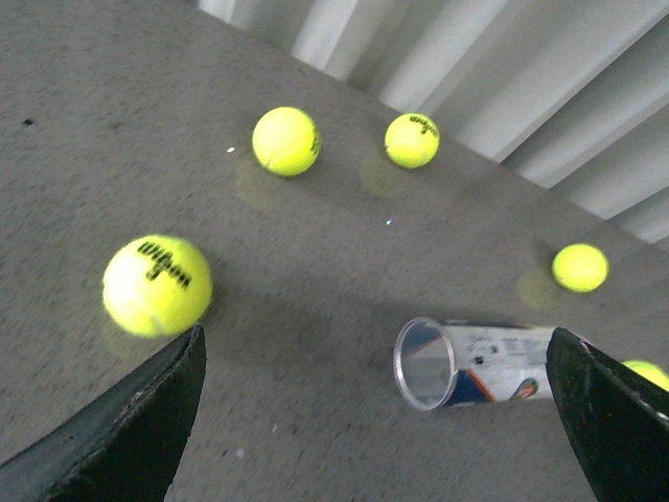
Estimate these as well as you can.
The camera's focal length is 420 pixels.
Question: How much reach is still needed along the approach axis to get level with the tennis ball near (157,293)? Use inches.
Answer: 5.2 in

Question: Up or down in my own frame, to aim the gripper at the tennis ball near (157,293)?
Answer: down

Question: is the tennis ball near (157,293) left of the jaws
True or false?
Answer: true

